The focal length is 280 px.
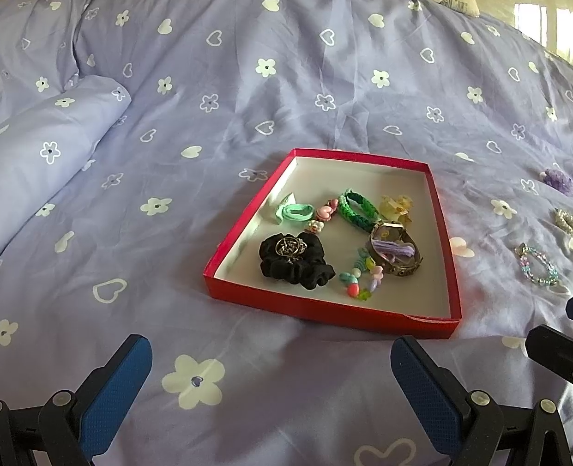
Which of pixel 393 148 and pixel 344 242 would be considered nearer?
pixel 344 242

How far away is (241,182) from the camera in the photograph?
39.0cm

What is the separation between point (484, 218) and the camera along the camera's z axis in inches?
12.39

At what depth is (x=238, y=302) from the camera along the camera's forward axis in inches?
8.98

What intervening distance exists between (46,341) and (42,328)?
2.0cm

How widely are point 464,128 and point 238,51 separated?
1.664ft

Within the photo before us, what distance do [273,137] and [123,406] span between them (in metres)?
0.48

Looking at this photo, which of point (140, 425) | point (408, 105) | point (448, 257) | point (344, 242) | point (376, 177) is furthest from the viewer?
point (408, 105)

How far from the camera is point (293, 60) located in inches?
20.28

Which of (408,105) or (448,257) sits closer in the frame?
(448,257)

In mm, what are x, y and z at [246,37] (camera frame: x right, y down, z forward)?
(-76, -409, 488)

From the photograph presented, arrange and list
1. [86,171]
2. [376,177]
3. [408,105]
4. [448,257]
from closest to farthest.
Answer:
[448,257]
[376,177]
[86,171]
[408,105]

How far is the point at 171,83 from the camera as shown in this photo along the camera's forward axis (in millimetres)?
548

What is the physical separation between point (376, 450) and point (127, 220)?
361 mm

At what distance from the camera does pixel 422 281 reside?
0.24 meters

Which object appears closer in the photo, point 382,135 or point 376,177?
point 376,177

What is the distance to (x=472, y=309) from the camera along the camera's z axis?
205 millimetres

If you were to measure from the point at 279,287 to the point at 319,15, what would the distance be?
1.809 ft

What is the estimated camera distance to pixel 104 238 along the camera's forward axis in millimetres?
302

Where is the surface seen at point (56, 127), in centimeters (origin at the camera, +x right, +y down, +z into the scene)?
(-42.4, -21.1, 37.9)

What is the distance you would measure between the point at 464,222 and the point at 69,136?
2.188ft

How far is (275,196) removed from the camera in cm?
37.2

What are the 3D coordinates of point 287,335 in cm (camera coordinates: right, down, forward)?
(0.1, 7.7, 20.5)
